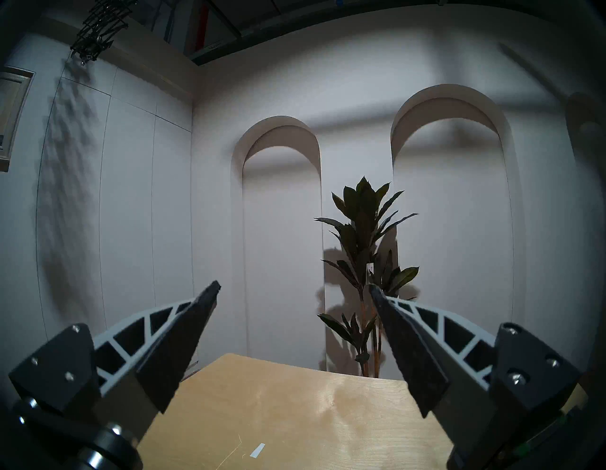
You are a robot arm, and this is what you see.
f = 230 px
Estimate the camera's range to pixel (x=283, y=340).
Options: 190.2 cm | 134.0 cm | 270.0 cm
190.2 cm

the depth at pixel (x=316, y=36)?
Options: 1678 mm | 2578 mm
1678 mm

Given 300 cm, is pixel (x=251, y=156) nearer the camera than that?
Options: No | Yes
Yes

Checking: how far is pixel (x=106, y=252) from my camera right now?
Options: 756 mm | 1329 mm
1329 mm

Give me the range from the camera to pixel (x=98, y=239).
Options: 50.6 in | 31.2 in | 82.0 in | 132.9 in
50.6 in

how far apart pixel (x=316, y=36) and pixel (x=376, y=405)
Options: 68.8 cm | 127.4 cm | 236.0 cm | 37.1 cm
236.0 cm

